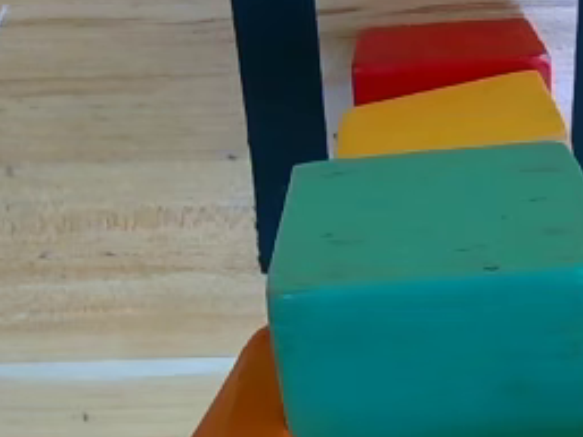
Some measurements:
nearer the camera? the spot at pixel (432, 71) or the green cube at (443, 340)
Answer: Closer: the green cube at (443, 340)
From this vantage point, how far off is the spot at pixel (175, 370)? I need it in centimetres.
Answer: About 26.4 cm.
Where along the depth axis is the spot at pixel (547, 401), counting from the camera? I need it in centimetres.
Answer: It's roughly 11.0 cm from the lens.
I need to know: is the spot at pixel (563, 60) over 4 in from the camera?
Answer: Yes.
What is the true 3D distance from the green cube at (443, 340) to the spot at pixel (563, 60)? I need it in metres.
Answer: Best guess: 0.129 m.
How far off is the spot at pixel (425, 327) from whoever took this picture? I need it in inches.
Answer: The camera is 4.2 in from the spot at pixel (425, 327).
